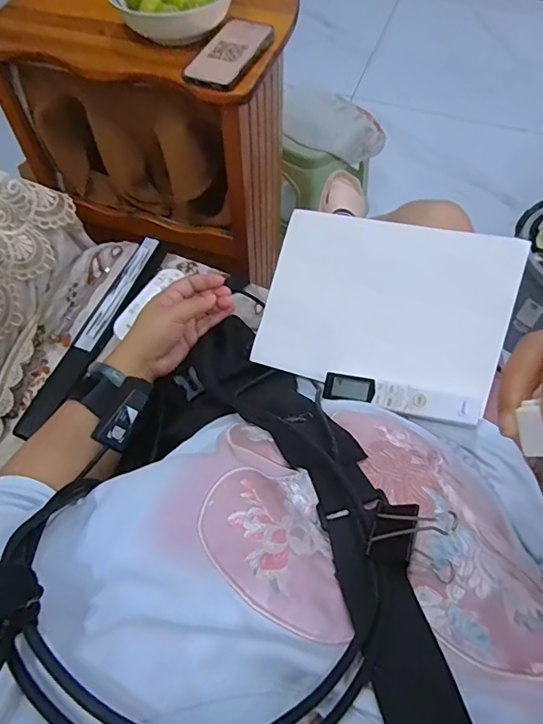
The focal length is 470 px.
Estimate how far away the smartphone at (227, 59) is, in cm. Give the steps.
Edge pixels: (258, 23), (201, 85)
True size parallel to the image plane: about 11.6 cm
Apparent size = sqrt((258 - 201)^2 + (85 - 23)^2) = 84 px
Depth = focal length * true size / apparent size = 470 * 11.6 / 84 = 64.9 cm
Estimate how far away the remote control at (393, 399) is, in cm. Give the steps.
Edge pixels: (324, 383), (481, 415)
True size parallel to the image plane: about 15.7 cm
Apparent size = sqrt((481 - 324)^2 + (415 - 383)^2) = 160 px
Depth = focal length * true size / apparent size = 470 * 15.7 / 160 = 46.1 cm
